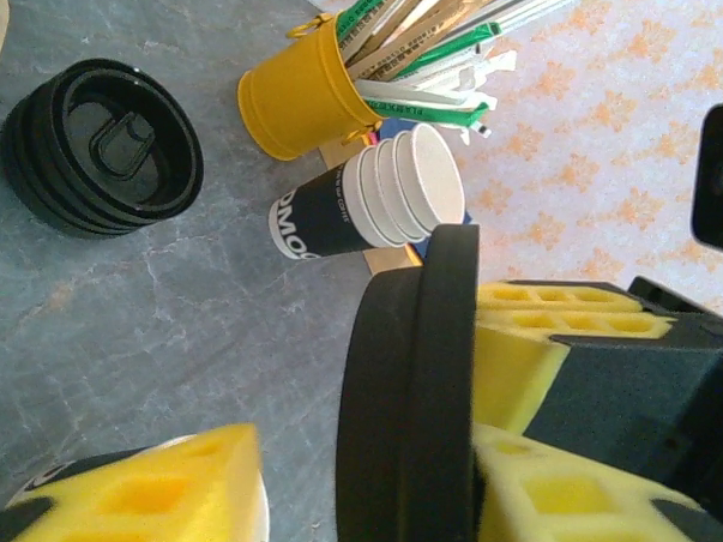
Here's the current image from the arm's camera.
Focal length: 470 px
The image puts point 367,469 at a depth of 8 centimeters.
In the real scene, point 474,256 and point 580,140 are separated by 69 centimeters, point to point.
The distance separating point 495,196 and point 447,341 is roughly 72 centimeters.
The estimated distance from point 465,115 to point 367,469 is 35 centimeters.
